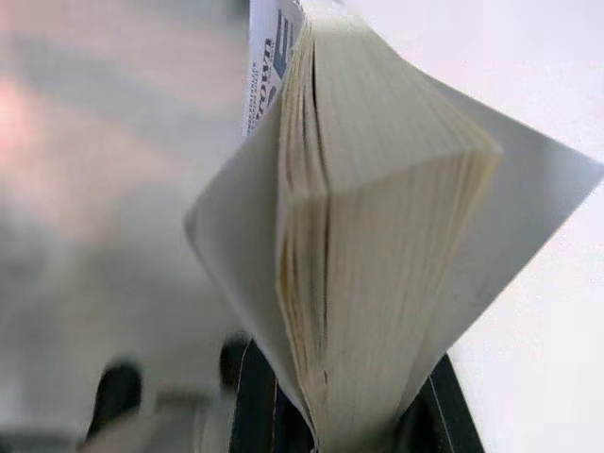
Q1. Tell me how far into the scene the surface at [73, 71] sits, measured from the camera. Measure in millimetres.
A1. 760 millimetres

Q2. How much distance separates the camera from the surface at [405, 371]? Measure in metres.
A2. 0.063 metres

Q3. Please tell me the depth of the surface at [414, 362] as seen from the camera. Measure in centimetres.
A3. 6.3 centimetres

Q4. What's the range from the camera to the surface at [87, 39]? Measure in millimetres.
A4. 771 millimetres

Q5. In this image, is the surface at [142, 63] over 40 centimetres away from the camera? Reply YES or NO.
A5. YES

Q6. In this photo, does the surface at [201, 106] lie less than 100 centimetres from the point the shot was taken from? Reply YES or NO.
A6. YES

